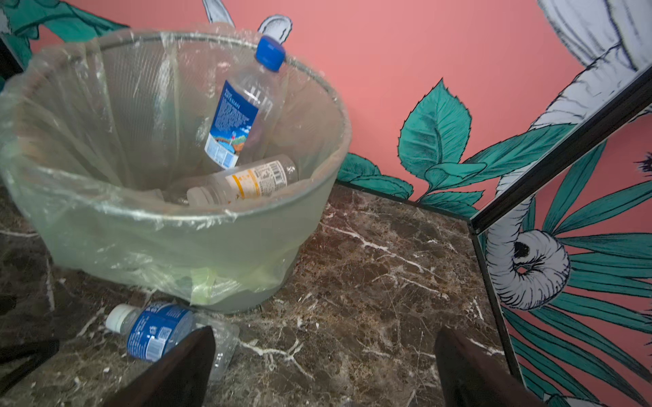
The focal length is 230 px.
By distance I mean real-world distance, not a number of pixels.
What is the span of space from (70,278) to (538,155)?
89.1 cm

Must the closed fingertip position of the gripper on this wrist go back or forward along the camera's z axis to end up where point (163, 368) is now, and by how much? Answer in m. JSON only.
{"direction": "back", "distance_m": 0.025}

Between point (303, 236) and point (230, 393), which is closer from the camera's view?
point (303, 236)

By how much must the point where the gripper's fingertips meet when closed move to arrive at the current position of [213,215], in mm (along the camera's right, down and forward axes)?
(-65, -47, 43)

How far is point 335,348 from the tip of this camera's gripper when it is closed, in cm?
32.0

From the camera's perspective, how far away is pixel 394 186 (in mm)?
624

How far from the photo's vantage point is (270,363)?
340 mm

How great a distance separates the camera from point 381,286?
1.483 feet

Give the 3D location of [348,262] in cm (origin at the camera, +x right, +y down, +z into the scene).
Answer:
(5.2, 10.0, 46.7)

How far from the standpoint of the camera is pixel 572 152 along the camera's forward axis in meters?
0.46

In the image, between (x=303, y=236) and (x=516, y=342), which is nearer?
(x=303, y=236)

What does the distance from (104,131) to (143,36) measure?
0.342ft

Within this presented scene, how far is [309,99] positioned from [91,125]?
0.22 meters

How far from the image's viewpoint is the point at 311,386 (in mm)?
335

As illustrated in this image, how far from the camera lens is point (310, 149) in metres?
0.30

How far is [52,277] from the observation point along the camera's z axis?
34.1cm

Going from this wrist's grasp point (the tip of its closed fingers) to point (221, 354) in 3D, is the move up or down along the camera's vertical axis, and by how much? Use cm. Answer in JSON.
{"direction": "down", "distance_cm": 14.3}

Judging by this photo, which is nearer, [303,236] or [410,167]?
[303,236]

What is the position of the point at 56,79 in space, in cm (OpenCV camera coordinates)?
(-21.8, -10.1, 18.7)

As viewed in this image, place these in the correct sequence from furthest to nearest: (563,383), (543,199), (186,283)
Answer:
(543,199)
(563,383)
(186,283)

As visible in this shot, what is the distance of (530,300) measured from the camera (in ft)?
1.58

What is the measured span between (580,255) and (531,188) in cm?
16.7

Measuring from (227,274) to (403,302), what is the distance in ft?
1.17

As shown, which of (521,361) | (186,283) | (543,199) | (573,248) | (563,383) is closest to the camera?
(186,283)

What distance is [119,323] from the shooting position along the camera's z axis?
0.29 m

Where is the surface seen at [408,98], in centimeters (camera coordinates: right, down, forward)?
(17.3, -21.2, 46.3)

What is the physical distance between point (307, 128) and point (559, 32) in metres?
0.43
